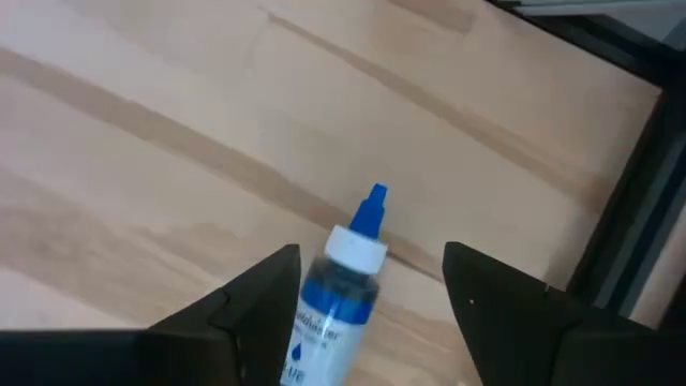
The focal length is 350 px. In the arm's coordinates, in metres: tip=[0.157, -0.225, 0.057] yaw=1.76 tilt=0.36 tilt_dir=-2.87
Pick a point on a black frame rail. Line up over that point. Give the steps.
Black frame rail: pixel (627, 226)
Spot straight below the gripper: (371, 239)
Error right in the image: about 0.130 m
Error up in the image: about 0.004 m
Image right, in the arm's axes = (cos(yaw), sin(yaw)) = (cos(1.76), sin(1.76)) = (-0.188, 0.982)
Image up, in the arm's axes = (-sin(yaw), cos(yaw)) = (-0.982, -0.188)
Move = error right * image right + error up * image up = 0.130 * (-0.188, 0.982) + 0.004 * (-0.982, -0.188) = (-0.028, 0.127) m
Goal = tip + move = (0.157, -0.225) + (-0.028, 0.127) = (0.129, -0.098) m
Length of the move = sqrt((-0.028)^2 + 0.127^2) = 0.130 m
Lined up to begin with (within 0.02 m)? 0.130 >= 0.02, so no
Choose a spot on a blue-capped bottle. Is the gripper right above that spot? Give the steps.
Blue-capped bottle: pixel (333, 290)
Spot straight below the gripper: (371, 239)
Error right in the image: about -0.016 m
Error up in the image: about -0.021 m
Image right, in the arm's axes = (cos(yaw), sin(yaw)) = (cos(1.76), sin(1.76)) = (-0.188, 0.982)
Image up, in the arm's axes = (-sin(yaw), cos(yaw)) = (-0.982, -0.188)
Move = error right * image right + error up * image up = -0.016 * (-0.188, 0.982) + (-0.021) * (-0.982, -0.188) = (0.024, -0.012) m
Goal = tip + move = (0.157, -0.225) + (0.024, -0.012) = (0.181, -0.237) m
Length of the move = sqrt(0.024^2 + (-0.012)^2) = 0.027 m
Lined up (within 0.02 m)? 0.027 >= 0.02, so no
